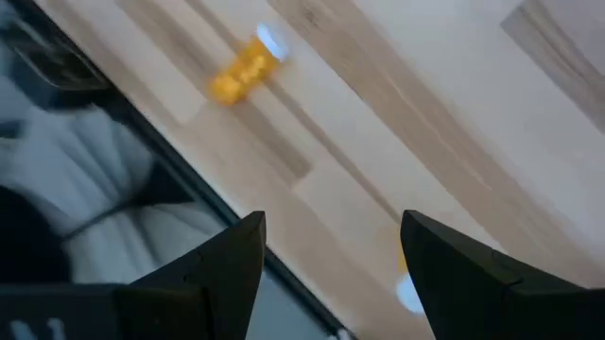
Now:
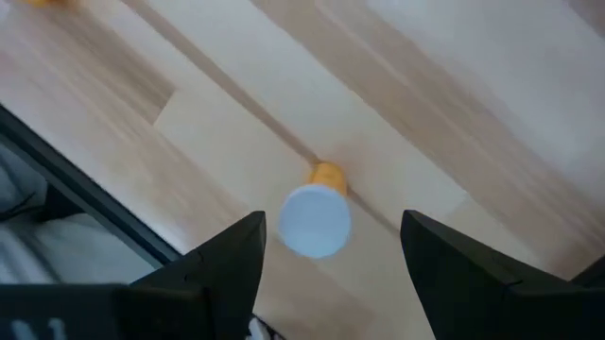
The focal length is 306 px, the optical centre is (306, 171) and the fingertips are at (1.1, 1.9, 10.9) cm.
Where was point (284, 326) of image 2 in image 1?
[364, 335]
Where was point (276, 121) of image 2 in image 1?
[383, 197]
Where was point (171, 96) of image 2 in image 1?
[307, 171]
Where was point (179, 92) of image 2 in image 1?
[314, 169]
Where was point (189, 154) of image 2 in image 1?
[315, 212]
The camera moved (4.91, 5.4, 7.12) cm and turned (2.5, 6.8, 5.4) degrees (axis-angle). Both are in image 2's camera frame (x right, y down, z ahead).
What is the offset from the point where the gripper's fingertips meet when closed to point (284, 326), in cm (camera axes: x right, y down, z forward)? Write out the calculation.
Same point in image 1: (364, 335)
Lens distortion: small
Corrected for the turn = (364, 335) rotated by (-2.5, -6.8, -5.4) degrees = (344, 345)
Disparity in x = 344 − 284 = 60 px
Pixels from centre = 344 − 306 = 38 px
Depth = (focal length × move right − pixels from centre × move ahead) / disparity = (306 × 4.91 − 38 × 7.12) / 60 = (1502.46 − 270.56) / 60 = 1231.9 / 60 = 20.5 cm
Right of the camera = (x − centre x) × depth / focal length = (284 − 306) × 20.5 / 306 = -1.5 cm
Down from the camera = (y − centre y) × depth / focal length = (326 − 171) × 20.5 / 306 = 10.4 cm
From the fingertips = (right, down, depth) − fingertips = (-1.5, 10.4, 20.5) − (1.1, 1.9, 10.9) = (-2.6, 8.5, 9.6) cm
Would the fingertips close on that exact spot? no
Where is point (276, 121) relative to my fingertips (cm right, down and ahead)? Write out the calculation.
Same point in image 1: (383, 197)
Lens distortion: small
Corrected for the turn = (383, 197) rotated by (-2.5, -6.8, -5.4) degrees = (348, 204)
Disparity in y = 204 − 121 = 83 px
Pixels from centre = 204 − 171 = 33 px
Depth = (focal length × move down − pixels from centre × move ahead) / disparity = (306 × 5.4 − 33 × 7.12) / 83 = (1652.4 − 234.96) / 83 = 1417.44 / 83 = 17.1 cm
Right of the camera = (x − centre x) × depth / focal length = (276 − 306) × 17.1 / 306 = -1.7 cm
Down from the camera = (y − centre y) × depth / focal length = (121 − 171) × 17.1 / 306 = -2.8 cm
From the fingertips = (right, down, depth) − fingertips = (-1.7, -2.8, 17.1) − (1.1, 1.9, 10.9) = (-2.8, -4.7, 6.2) cm
Would the fingertips close on that exact spot? no
